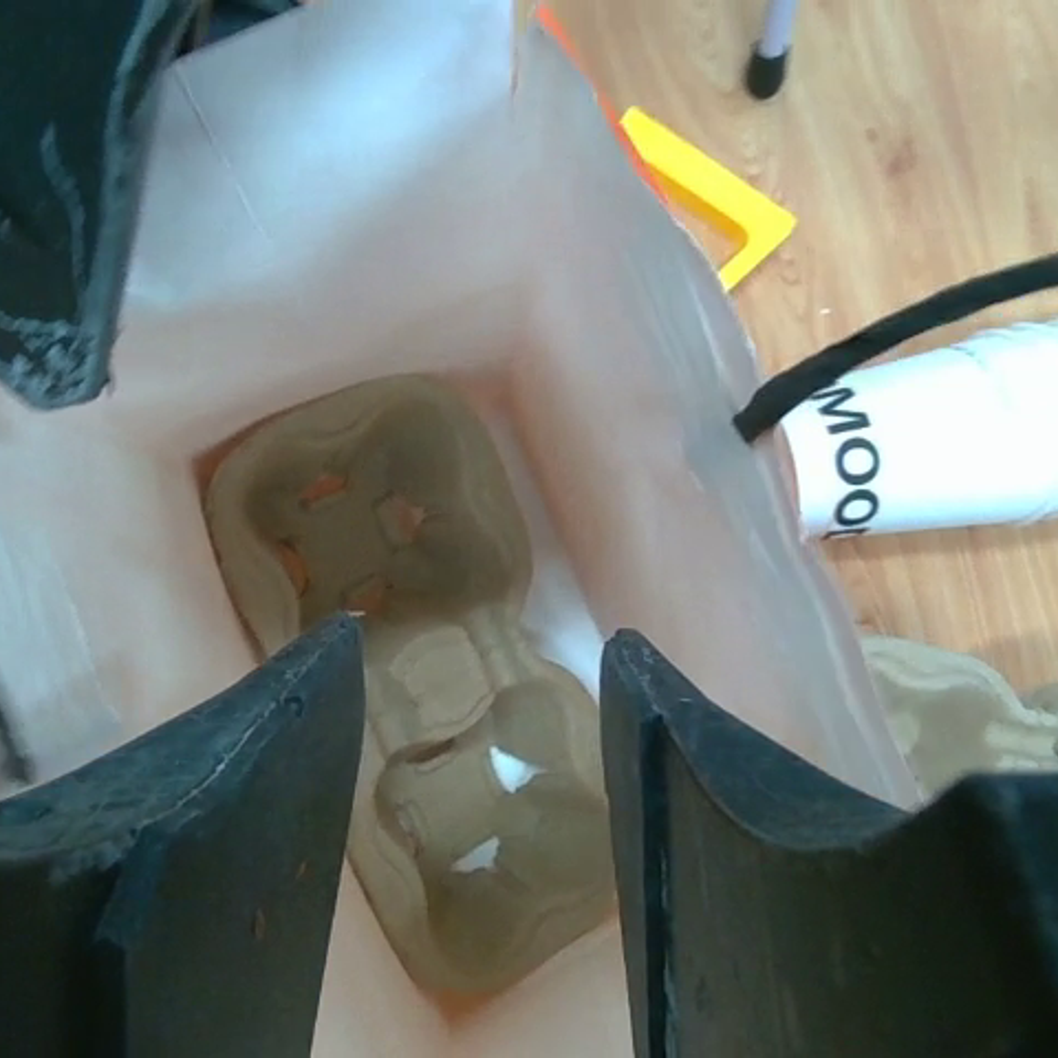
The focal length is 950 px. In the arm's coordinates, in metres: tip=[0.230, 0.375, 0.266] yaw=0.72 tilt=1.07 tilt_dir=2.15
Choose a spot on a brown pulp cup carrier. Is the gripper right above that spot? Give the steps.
Brown pulp cup carrier: pixel (441, 664)
Spot straight below the gripper: (361, 674)
Error right in the image ≈ 0.023 m
Error up in the image ≈ 0.002 m
Image right, in the arm's axes = (cos(yaw), sin(yaw)) = (cos(0.72), sin(0.72)) = (0.752, 0.659)
Image up, in the arm's axes = (-sin(yaw), cos(yaw)) = (-0.659, 0.752)
Move = error right · image right + error up · image up = 0.023 · (0.752, 0.659) + 0.002 · (-0.659, 0.752) = (0.016, 0.017) m
New position = tip + move = (0.230, 0.375) + (0.016, 0.017) = (0.246, 0.392) m
Distance to move = √(0.016² + 0.017²) = 0.023 m
Lined up (within 0.02 m)? 0.023 ≥ 0.02, so no
